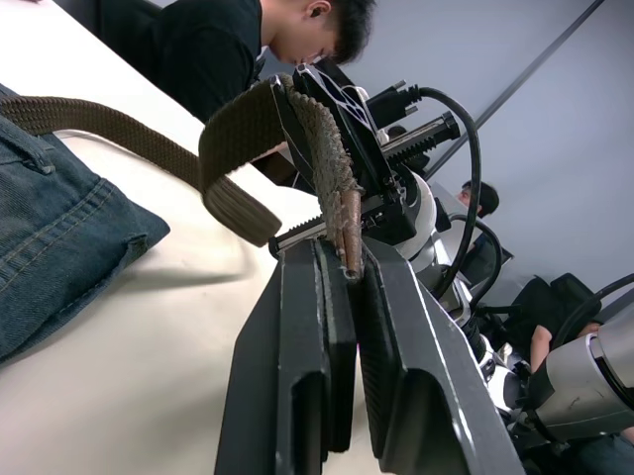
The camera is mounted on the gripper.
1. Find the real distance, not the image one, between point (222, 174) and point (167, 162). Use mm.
Approximately 169 mm
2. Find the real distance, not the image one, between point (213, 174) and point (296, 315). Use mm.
Approximately 136 mm
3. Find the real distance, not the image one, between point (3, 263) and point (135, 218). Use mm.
Approximately 81 mm
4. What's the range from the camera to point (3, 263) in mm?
Approximately 145 mm
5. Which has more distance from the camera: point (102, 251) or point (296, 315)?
Point (102, 251)
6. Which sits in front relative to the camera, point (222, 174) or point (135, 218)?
Point (222, 174)
